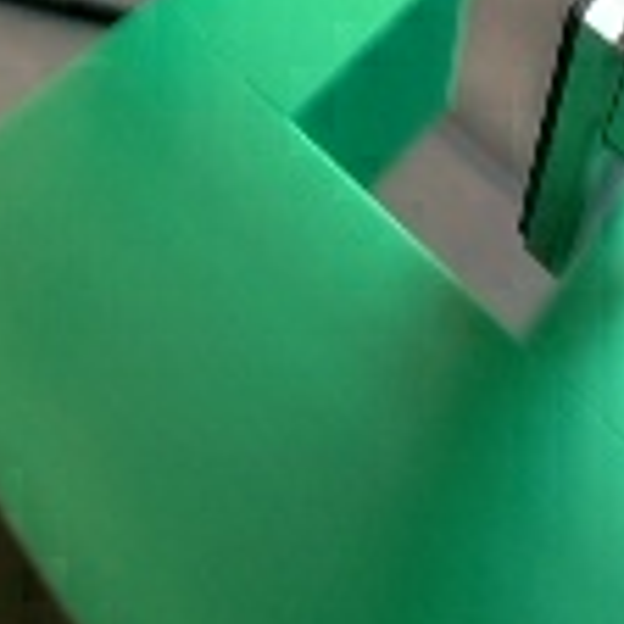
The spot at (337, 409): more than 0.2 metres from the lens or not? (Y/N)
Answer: N
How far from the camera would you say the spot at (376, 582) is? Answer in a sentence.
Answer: Seen from the camera, the spot at (376, 582) lies at a depth of 0.097 metres.
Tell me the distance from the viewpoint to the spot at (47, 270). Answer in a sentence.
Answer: The estimated depth of the spot at (47, 270) from the camera is 0.114 metres.
